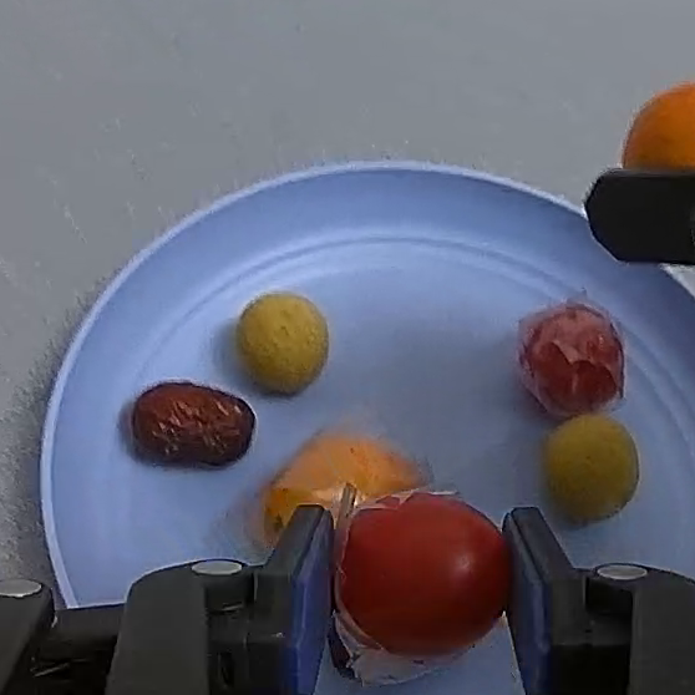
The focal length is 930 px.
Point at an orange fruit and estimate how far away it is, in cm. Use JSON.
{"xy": [689, 126], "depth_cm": 18.0}
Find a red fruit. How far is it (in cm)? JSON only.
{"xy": [426, 571], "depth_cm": 13.3}
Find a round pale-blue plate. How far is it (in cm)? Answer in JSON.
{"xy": [420, 262], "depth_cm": 29.1}
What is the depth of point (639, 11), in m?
0.42
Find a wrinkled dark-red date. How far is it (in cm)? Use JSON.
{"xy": [184, 425], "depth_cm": 23.1}
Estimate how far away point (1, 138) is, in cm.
30.2
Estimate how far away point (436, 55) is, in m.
0.37
